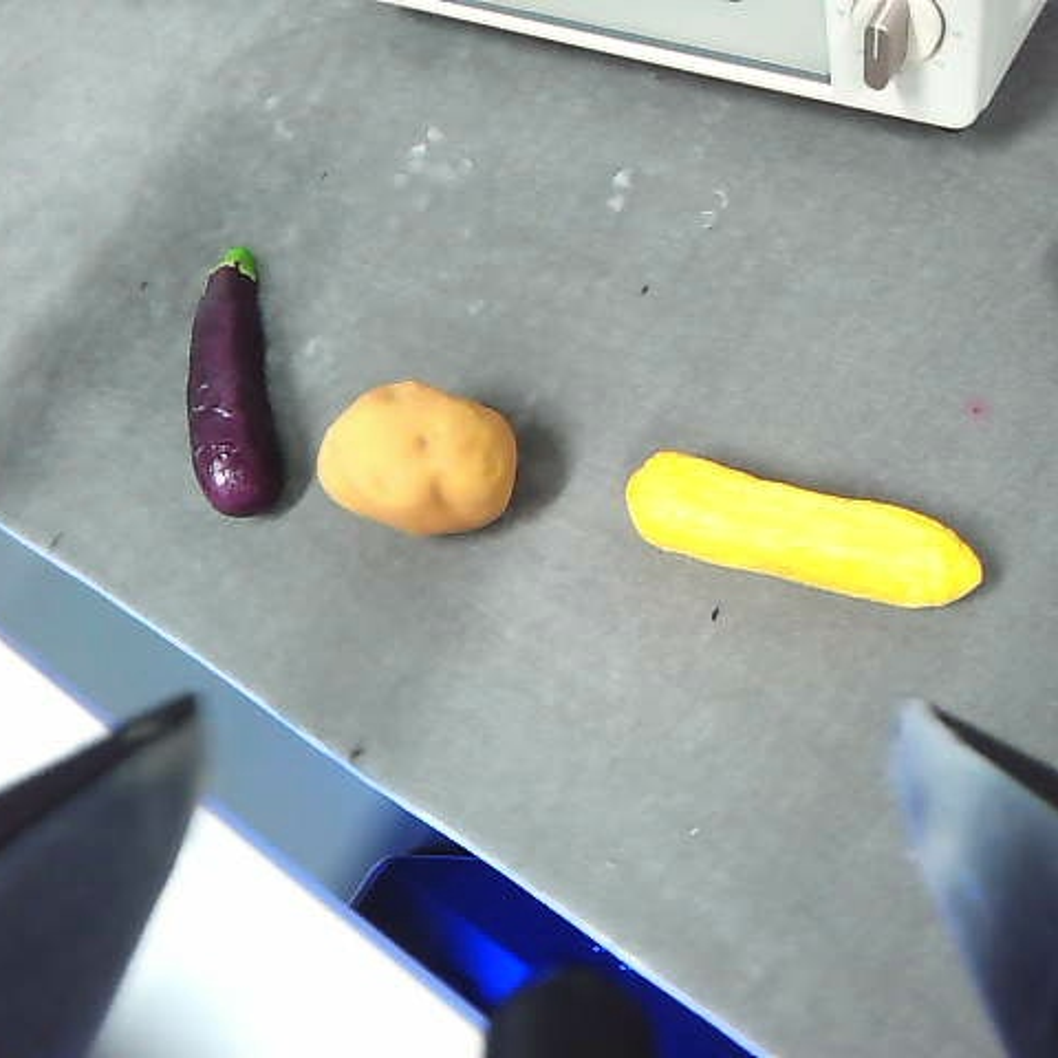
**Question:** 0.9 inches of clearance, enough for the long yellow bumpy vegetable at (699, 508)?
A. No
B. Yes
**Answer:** A. No

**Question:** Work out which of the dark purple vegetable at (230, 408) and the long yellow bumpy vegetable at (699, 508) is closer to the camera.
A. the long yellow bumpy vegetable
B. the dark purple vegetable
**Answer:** A. the long yellow bumpy vegetable

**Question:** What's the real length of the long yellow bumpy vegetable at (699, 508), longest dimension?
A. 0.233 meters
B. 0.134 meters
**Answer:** B. 0.134 meters

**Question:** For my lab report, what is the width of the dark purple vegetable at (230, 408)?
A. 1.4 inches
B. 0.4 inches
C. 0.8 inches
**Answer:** A. 1.4 inches

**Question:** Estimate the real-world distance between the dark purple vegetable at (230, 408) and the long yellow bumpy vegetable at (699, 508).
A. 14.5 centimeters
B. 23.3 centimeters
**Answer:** B. 23.3 centimeters

